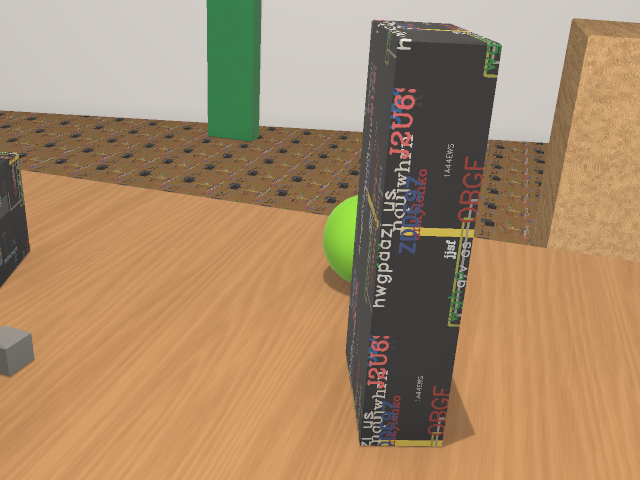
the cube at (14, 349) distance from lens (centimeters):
34
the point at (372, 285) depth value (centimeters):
28
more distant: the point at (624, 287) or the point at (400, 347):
point at (624, 287)
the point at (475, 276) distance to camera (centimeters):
49
